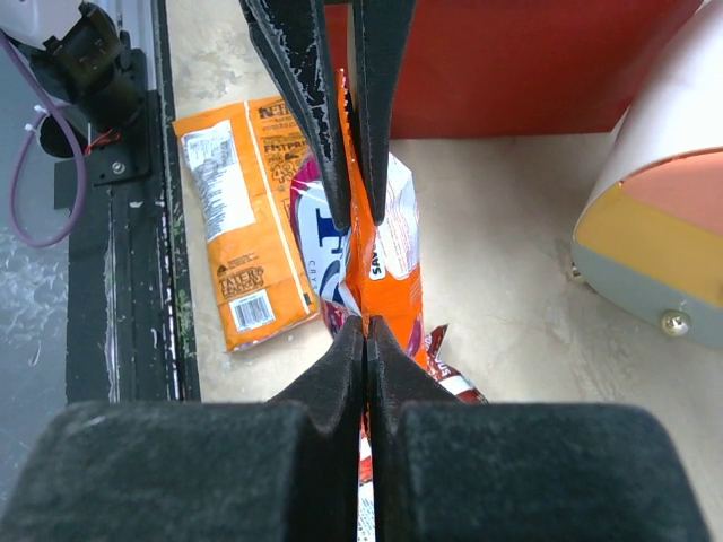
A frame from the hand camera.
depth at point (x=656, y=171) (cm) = 26.3
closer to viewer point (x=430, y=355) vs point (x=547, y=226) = point (x=430, y=355)
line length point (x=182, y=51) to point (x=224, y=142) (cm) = 19.5
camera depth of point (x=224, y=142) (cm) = 50.2
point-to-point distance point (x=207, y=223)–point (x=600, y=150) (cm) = 44.4
